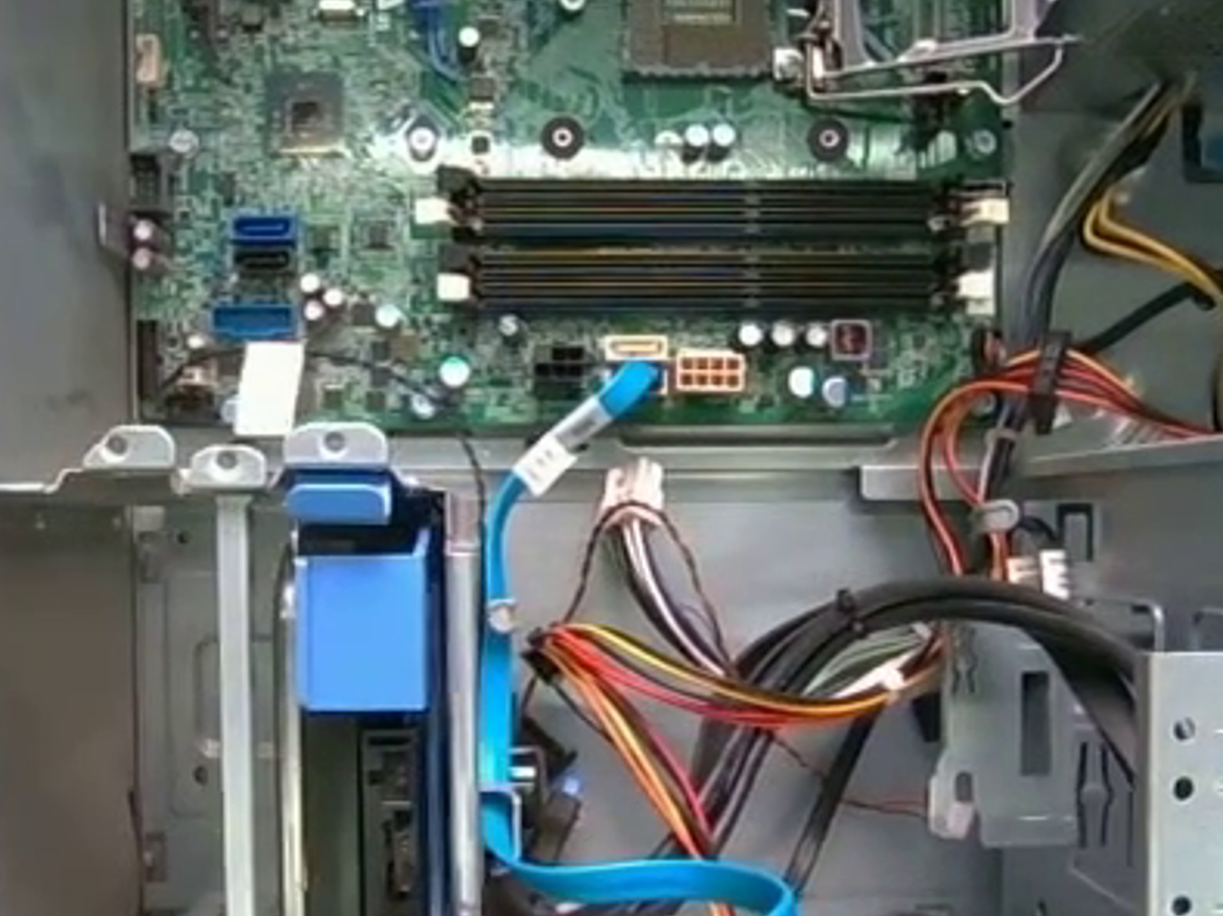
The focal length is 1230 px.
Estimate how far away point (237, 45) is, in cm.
34.7
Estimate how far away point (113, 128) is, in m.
0.340
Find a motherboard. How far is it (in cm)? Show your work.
Pixel: (488, 122)
Edge pixels: (135, 116), (1004, 116)
Apparent size = 1004 - 135 = 869 px
Physical size ≈ 24.9 cm
Depth = focal length * physical size / apparent size = 1230 * 24.9 / 869 = 35.2 cm
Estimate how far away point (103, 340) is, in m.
0.331
